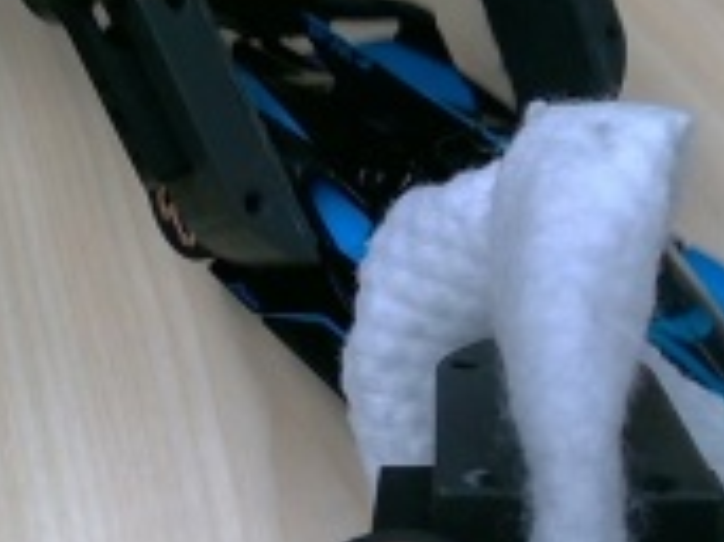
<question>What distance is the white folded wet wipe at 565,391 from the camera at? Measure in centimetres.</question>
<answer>8.4 cm.</answer>
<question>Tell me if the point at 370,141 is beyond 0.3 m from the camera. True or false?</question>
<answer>False.</answer>
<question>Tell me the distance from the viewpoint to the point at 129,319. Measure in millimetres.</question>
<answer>188 mm.</answer>
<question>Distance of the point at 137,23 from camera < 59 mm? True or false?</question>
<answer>False.</answer>
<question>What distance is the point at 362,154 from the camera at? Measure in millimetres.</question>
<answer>172 mm.</answer>
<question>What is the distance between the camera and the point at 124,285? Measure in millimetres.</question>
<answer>193 mm.</answer>
